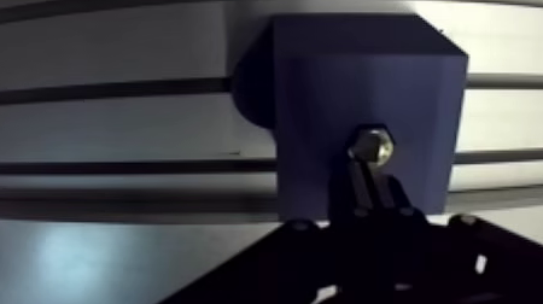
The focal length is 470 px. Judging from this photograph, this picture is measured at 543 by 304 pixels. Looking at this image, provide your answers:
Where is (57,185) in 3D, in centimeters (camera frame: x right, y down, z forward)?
(-13.8, 2.2, 27.6)

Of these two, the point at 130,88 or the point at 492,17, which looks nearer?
the point at 492,17

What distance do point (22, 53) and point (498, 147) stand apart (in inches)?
11.26

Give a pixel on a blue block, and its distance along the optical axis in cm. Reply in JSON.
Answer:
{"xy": [326, 74], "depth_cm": 16.7}

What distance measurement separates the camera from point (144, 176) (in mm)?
272

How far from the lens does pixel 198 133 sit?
0.256 m

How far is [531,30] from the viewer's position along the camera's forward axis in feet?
0.731

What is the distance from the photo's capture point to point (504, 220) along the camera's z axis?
10.78 inches

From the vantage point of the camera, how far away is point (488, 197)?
0.902 ft

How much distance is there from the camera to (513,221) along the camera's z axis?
0.275 metres

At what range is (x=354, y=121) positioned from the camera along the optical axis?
17.5cm

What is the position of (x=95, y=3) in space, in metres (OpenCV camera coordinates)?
(-0.093, -0.078, 0.224)

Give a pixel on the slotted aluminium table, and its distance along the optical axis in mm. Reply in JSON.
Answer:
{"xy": [73, 50], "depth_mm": 231}

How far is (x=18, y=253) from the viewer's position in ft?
0.951

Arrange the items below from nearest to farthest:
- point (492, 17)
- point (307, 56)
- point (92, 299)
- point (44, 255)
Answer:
point (307, 56), point (492, 17), point (44, 255), point (92, 299)

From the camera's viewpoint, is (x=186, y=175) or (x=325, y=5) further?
(x=186, y=175)

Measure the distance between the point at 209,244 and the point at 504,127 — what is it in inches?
7.60

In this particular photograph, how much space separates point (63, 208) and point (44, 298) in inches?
3.64

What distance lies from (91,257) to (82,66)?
129mm
